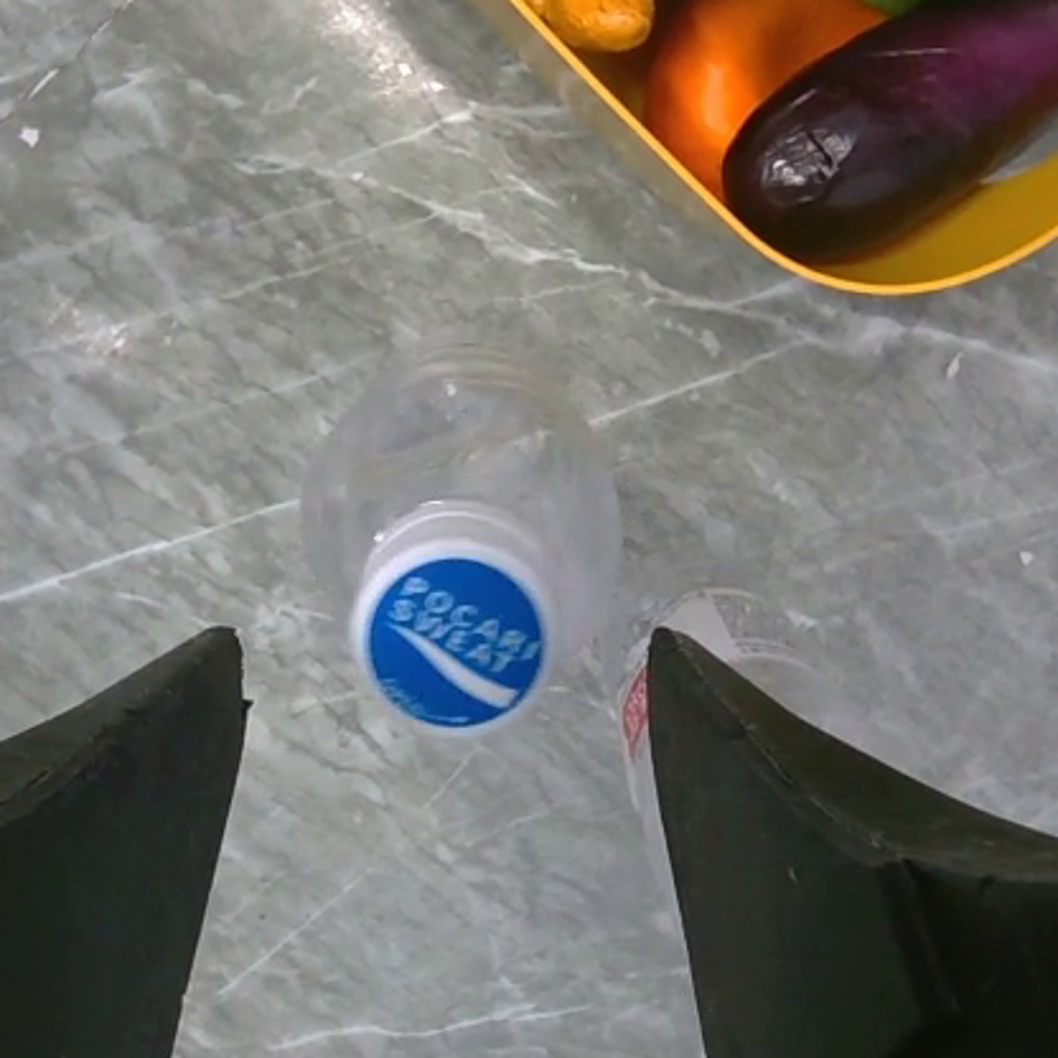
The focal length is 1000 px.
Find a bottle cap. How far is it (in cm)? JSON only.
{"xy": [448, 619], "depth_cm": 12.7}
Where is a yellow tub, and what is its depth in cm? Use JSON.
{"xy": [1013, 217], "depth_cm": 22.9}
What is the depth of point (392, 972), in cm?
40.4
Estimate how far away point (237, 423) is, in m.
0.343
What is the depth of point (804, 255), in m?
0.241
